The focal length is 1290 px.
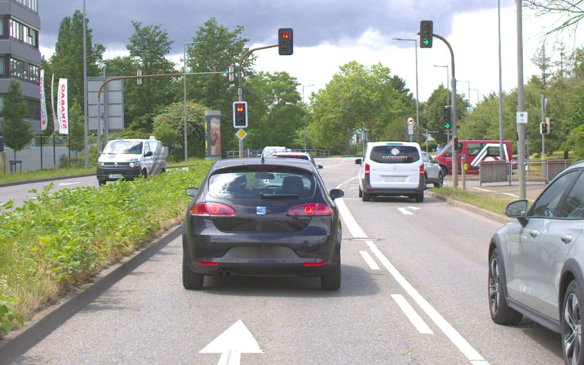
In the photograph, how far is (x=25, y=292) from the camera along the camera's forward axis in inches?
427

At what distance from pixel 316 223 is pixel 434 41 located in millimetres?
33689

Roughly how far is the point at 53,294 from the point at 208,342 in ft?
6.11

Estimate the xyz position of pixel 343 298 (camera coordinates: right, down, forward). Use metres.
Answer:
(0.54, 1.21, 13.61)

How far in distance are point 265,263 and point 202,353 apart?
3260 millimetres

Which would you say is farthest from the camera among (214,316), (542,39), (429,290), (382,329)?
(542,39)

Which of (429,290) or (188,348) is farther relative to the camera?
(429,290)

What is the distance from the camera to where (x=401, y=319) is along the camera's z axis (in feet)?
38.7

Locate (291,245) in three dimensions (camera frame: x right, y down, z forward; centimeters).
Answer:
(0, 63, 1313)

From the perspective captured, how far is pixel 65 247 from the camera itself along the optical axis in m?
13.6

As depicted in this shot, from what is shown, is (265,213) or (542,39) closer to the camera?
(265,213)

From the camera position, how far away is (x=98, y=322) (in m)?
11.5

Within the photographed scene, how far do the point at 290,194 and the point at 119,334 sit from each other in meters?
3.50

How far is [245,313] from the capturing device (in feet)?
40.1

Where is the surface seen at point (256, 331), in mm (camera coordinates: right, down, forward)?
(-301, 1270, 11105)

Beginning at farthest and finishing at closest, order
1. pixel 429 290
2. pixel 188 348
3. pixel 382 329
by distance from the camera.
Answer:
pixel 429 290 → pixel 382 329 → pixel 188 348

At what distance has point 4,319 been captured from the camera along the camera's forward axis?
8.94 metres

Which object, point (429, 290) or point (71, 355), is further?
point (429, 290)

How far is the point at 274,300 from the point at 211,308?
2.86 ft

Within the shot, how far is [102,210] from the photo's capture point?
18.6m

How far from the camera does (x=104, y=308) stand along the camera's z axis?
12509mm

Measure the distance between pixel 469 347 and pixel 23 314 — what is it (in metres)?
3.48

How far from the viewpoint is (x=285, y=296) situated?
13.7 meters
